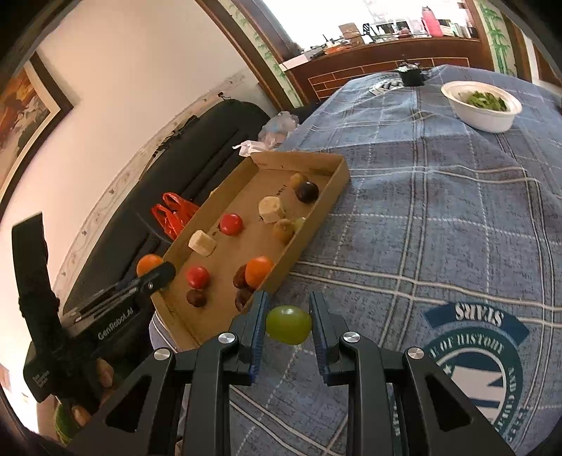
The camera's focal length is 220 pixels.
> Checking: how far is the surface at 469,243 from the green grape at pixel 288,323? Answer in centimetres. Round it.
about 18 centimetres
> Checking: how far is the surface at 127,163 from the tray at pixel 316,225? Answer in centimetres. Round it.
about 130 centimetres
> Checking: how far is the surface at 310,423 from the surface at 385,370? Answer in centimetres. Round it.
about 12 centimetres
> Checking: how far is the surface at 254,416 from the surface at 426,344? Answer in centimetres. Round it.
about 16 centimetres
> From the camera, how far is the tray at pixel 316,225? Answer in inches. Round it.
about 10 inches
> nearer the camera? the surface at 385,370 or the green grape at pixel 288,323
the surface at 385,370
